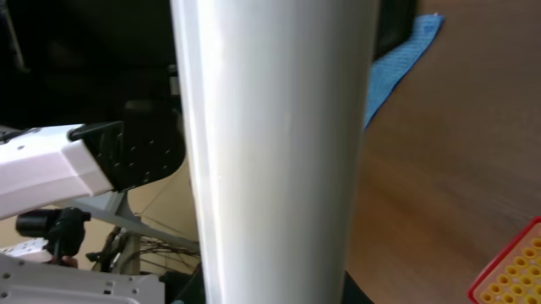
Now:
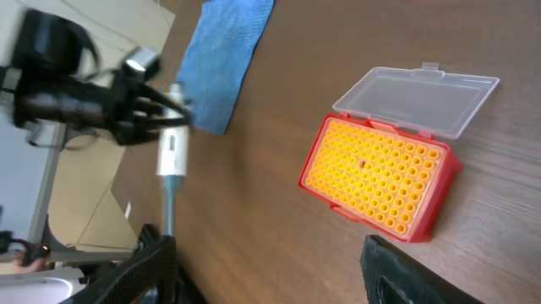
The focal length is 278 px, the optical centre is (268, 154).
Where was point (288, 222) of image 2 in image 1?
out of view
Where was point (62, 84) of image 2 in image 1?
moved
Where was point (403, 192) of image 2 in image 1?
out of view
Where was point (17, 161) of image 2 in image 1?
hidden
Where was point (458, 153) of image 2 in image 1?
out of view
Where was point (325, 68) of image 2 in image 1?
[508, 138]
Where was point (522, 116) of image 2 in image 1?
out of view
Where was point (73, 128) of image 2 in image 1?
moved
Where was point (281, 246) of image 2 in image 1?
out of view
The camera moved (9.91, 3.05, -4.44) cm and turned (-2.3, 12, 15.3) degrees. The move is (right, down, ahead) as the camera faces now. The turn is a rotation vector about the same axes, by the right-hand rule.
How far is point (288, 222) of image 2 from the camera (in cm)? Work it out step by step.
In image 1: out of view, so can't triangulate
Estimated depth ≈ 36.9 cm
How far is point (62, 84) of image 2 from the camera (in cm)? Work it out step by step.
In image 1: it moved, so can't triangulate
Estimated depth ≈ 34.4 cm
